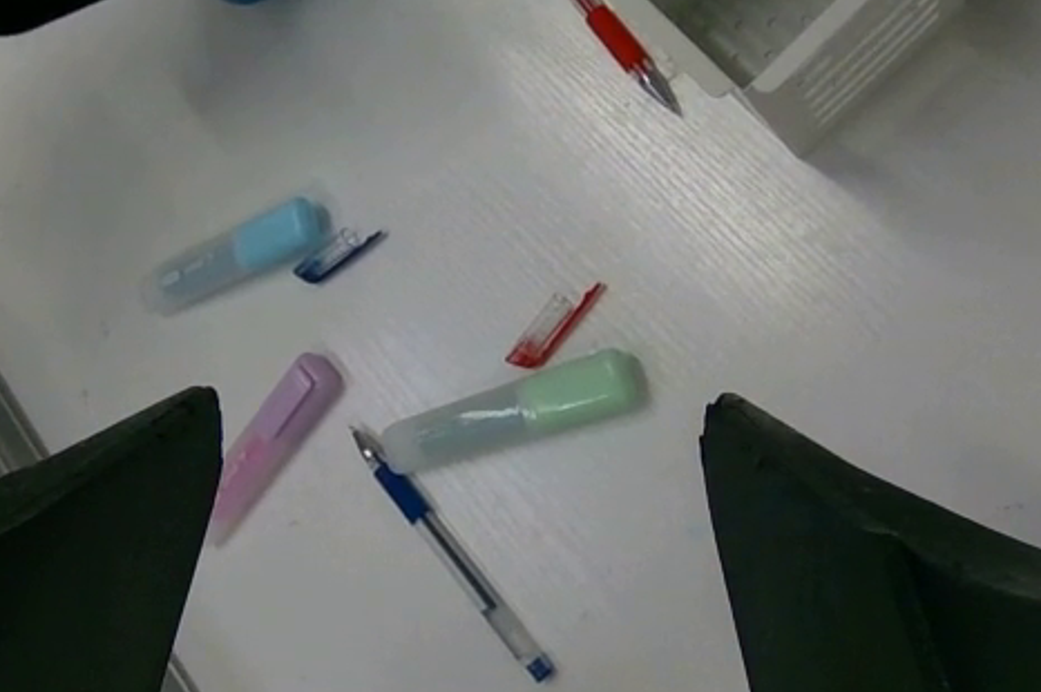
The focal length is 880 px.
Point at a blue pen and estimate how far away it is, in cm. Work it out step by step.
Position in the image: (396, 483)
Endpoints: (355, 429), (548, 678)
Span in the image = sqrt((548 - 355)^2 + (678 - 429)^2) = 315 px
Actual span: about 13.6 cm
Depth = focal length * actual span / span in the image = 880 * 13.6 / 315 = 38.0 cm
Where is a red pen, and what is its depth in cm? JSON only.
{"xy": [604, 23], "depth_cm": 35.1}
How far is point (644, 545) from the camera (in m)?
0.34
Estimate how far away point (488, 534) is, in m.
0.37
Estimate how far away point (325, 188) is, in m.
0.42
